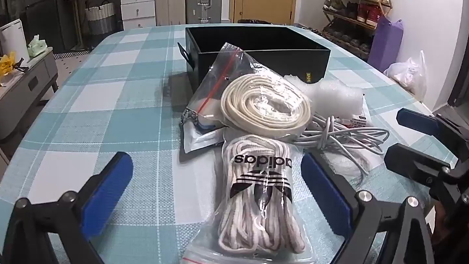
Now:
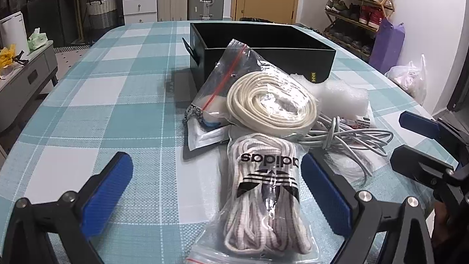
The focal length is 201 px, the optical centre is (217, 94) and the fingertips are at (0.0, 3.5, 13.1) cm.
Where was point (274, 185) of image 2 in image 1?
[267, 185]
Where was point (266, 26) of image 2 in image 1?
[260, 28]
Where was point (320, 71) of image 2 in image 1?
[315, 72]
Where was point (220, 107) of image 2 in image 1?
[214, 110]
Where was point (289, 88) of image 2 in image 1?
[283, 89]
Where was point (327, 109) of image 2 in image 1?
[321, 109]
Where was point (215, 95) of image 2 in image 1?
[209, 98]
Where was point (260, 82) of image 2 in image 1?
[253, 84]
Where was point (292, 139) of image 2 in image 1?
[286, 140]
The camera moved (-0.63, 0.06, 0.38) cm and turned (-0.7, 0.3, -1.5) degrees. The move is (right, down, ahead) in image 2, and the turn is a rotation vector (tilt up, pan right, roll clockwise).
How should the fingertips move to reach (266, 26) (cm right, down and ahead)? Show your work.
Match in image 1: (260, 28)
Lens distortion: small
Without the rotation = (260, 28) rotated by (0.7, -0.3, 1.5) degrees = (261, 26)
Shift in x = 261 − 266 = -5 px, too small to triangulate
Depth ≈ 29.9 cm
Right of the camera ≈ 7.8 cm
Down from the camera ≈ -10.8 cm
From the fingertips = (right, down, depth) − fingertips = (7.8, -10.8, 29.9) − (0.0, 3.5, 13.1) = (7.8, -14.3, 16.8) cm
Between the fingers? no
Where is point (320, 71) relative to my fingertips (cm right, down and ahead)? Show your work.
Match in image 1: (315, 72)
Lens distortion: too large to triangulate
Depth ≈ 22.6 cm
Right of the camera ≈ 12.8 cm
Down from the camera ≈ -2.8 cm
From the fingertips = (right, down, depth) − fingertips = (12.8, -2.8, 22.6) − (0.0, 3.5, 13.1) = (12.8, -6.3, 9.5) cm
Between the fingers? no
